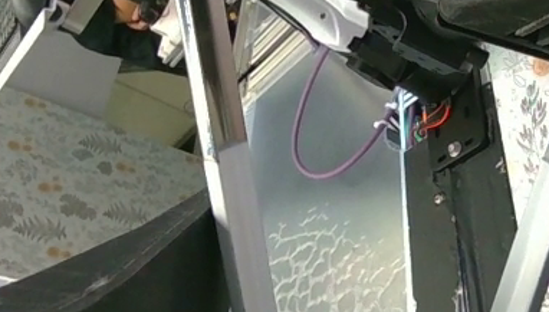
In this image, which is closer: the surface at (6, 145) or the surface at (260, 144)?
surface at (260, 144)
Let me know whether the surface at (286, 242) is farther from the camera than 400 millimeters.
Yes.
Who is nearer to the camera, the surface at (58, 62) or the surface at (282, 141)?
surface at (282, 141)
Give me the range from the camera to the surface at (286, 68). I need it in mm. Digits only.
1014
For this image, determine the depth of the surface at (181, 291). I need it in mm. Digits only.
111
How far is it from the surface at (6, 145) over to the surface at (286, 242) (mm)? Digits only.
1804
